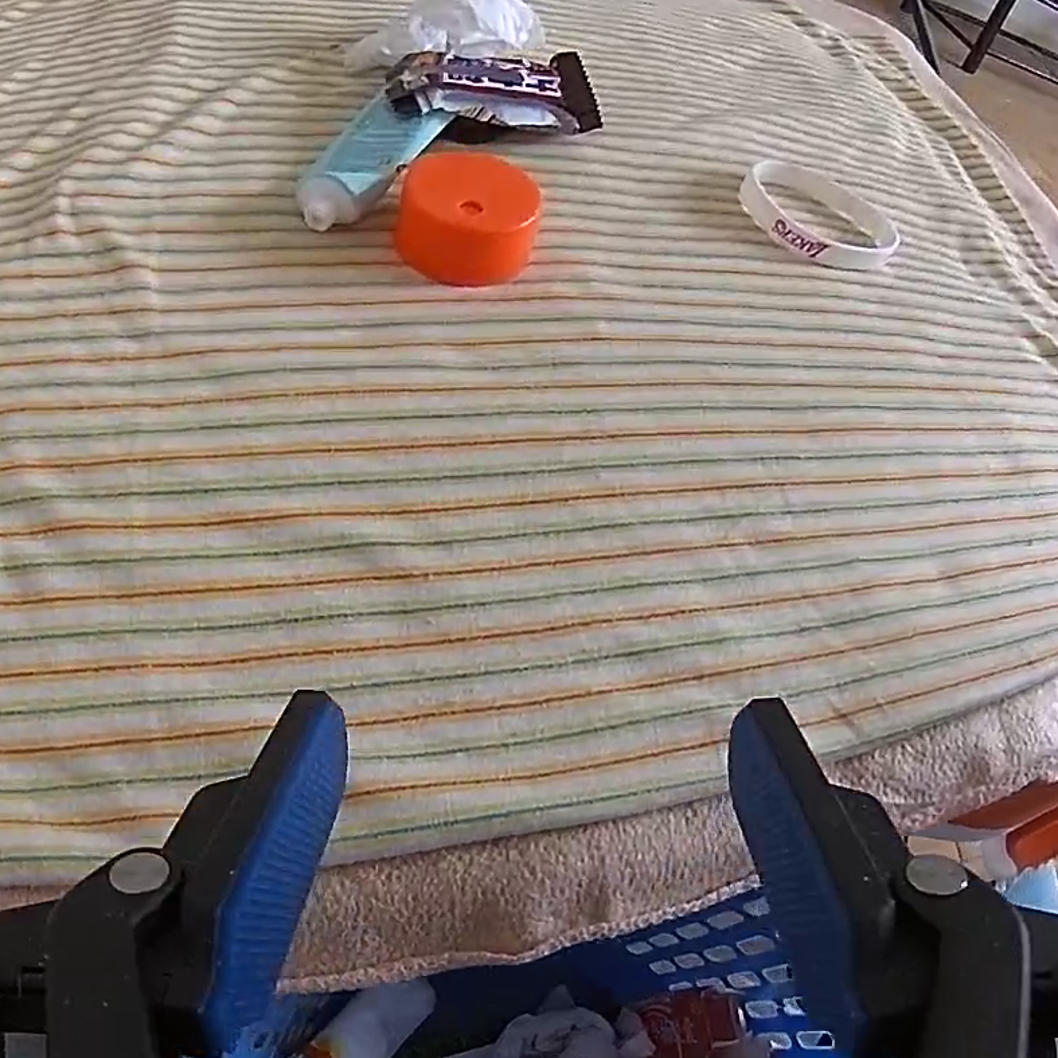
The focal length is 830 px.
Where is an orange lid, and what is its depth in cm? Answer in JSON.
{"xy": [472, 214], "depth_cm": 24.6}
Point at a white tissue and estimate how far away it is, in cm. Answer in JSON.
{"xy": [457, 14], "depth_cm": 30.6}
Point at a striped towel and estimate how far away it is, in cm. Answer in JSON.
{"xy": [136, 457], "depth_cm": 19.9}
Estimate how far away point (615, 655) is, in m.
0.205
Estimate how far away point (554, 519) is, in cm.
22.2
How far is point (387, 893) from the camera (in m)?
0.165
